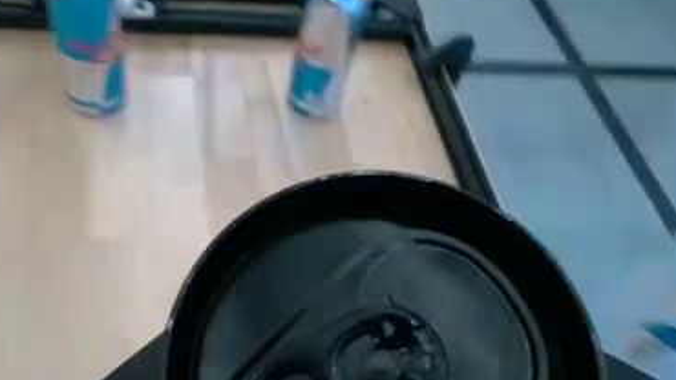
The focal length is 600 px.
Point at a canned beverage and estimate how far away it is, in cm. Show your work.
Location: (337, 11)
Edge pixels: (301, 34), (352, 45)
Size in the image = √((352 - 301)² + (45 - 34)²) = 52 px
Physical size ≈ 4.5 cm
Depth = focal length × physical size / size in the image = 600 × 4.5 / 52 = 51.9 cm
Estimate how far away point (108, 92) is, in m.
0.509
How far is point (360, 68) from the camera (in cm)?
62.3
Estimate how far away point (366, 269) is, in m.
0.089
